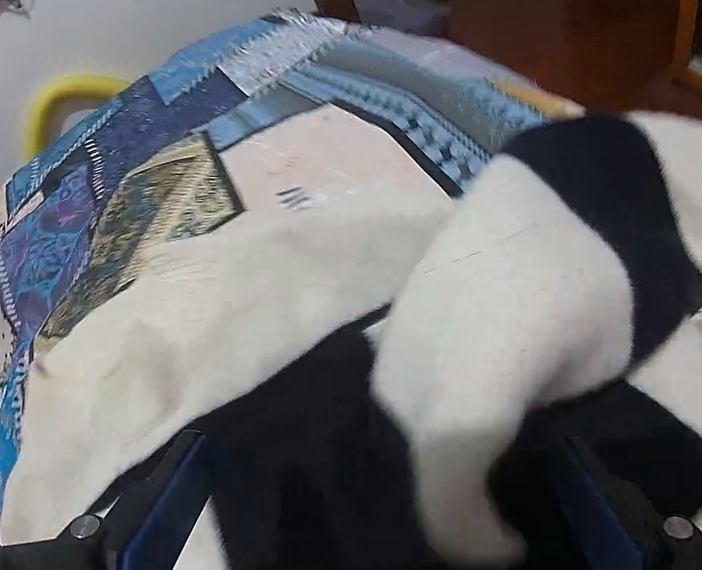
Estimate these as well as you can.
- closer to viewer pixel (105, 492) vs pixel (123, 225): Pixel (105, 492).
- measured depth of pixel (308, 329): 7 in.
- distance pixel (105, 492) to pixel (385, 179): 8 in.
- pixel (369, 209) depth estimate: 8 in.
- depth of pixel (451, 85): 10 in.
- measured distance pixel (308, 329) to pixel (586, 522): 5 in.
- pixel (586, 522) distance from viewpoint: 3 in.
- distance from camera to pixel (385, 179): 9 in.
